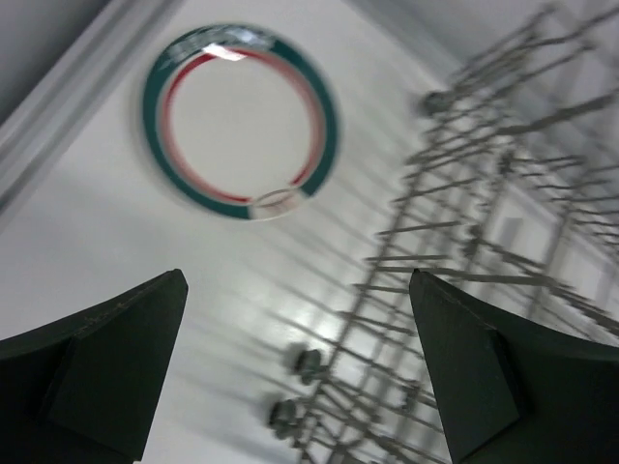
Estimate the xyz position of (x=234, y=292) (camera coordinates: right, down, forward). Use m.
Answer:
(-0.076, 0.058, 0.367)

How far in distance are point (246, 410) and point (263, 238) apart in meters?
0.166

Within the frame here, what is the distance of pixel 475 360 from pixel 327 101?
36.9 centimetres

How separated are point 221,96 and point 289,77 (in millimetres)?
77

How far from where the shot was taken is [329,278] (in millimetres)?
402

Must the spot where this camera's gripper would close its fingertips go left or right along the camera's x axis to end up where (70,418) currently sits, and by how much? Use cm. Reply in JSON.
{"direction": "left", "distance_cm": 4.3}

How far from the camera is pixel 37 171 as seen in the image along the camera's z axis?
320 millimetres

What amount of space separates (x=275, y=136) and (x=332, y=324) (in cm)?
20.4

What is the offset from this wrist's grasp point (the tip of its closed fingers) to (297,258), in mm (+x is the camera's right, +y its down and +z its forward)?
(-10, 8, 243)

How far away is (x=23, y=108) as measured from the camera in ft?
1.070

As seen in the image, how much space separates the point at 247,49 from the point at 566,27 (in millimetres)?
348

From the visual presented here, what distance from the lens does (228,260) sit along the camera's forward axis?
36.8 centimetres

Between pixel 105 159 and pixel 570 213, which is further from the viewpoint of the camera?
pixel 570 213

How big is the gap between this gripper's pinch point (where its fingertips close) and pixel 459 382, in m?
0.071

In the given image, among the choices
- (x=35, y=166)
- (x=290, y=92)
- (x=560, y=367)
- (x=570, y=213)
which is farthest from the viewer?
(x=570, y=213)

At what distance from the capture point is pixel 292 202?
1.272 feet

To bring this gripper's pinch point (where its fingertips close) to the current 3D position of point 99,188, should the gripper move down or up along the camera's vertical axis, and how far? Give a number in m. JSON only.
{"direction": "up", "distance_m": 0.058}

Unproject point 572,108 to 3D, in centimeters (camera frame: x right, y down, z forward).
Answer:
(32.9, -15.7, 47.7)

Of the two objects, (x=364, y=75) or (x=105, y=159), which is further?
(x=364, y=75)

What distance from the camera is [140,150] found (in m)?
0.349

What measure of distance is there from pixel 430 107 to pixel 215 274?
0.313 metres

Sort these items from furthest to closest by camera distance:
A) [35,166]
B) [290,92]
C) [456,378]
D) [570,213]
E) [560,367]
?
[570,213]
[290,92]
[35,166]
[456,378]
[560,367]

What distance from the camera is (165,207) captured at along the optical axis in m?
0.353

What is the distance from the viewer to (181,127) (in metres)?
0.362

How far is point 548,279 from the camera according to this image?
482mm

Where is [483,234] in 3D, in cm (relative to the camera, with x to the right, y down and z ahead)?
(20.9, 0.2, 46.3)
